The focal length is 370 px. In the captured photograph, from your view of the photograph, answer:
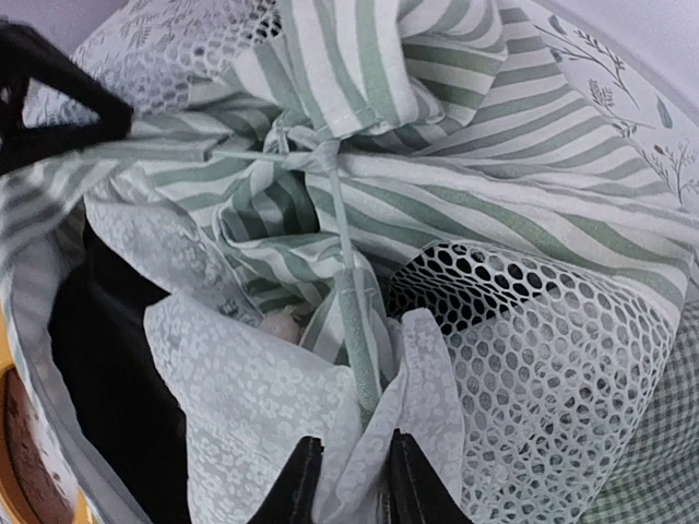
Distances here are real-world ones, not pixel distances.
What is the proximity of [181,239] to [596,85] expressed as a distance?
0.919 feet

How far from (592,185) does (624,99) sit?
0.097m

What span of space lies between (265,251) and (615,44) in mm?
305

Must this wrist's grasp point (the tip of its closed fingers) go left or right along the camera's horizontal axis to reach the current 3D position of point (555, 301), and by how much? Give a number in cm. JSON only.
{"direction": "right", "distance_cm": 7.5}

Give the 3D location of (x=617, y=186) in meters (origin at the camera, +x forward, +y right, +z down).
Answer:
(0.176, 0.155, -0.043)

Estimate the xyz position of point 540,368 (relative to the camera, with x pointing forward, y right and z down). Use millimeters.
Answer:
(120, 69, 40)

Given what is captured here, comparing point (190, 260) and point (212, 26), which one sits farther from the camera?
point (212, 26)

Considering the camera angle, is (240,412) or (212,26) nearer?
(240,412)

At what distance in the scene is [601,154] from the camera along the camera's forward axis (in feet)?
0.612

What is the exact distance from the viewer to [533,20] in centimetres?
22.6

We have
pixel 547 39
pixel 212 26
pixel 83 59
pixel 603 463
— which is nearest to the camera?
pixel 603 463

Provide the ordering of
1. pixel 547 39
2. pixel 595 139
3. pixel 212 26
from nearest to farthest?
pixel 595 139 → pixel 547 39 → pixel 212 26

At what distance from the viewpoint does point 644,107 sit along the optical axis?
193mm

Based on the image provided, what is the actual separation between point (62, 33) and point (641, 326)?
0.672m

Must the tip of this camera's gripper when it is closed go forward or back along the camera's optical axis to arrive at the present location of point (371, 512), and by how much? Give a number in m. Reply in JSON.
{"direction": "back", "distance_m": 0.019}

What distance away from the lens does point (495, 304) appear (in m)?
0.135

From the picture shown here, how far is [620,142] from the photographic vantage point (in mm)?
185

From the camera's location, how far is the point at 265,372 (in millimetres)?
111

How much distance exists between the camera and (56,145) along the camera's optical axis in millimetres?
124

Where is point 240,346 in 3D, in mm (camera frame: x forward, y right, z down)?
(115, -36, 28)

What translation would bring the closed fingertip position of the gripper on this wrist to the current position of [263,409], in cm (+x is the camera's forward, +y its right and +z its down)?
(1.5, -2.9, -0.5)

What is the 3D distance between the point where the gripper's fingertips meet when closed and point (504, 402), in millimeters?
61

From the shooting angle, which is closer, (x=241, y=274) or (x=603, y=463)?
(x=603, y=463)

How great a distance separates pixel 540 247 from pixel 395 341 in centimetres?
8.9

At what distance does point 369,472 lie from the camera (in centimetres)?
7.6

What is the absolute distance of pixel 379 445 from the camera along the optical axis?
0.261ft

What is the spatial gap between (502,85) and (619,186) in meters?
0.094
